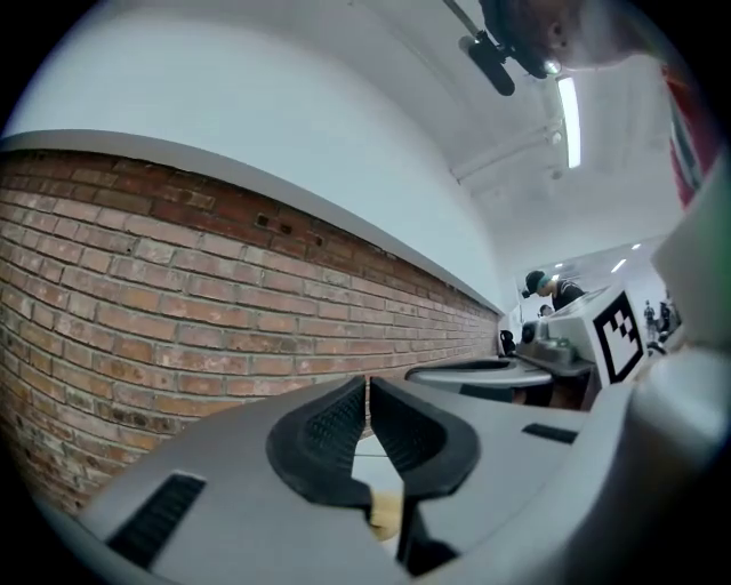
In camera coordinates, the spot at (x=254, y=174) has a depth of 34.9 cm.
The spot at (x=316, y=296) sits 54.2 cm from the camera.
Straight-line distance, the spot at (x=330, y=309) to the spot at (x=316, y=296): 6.3 cm.
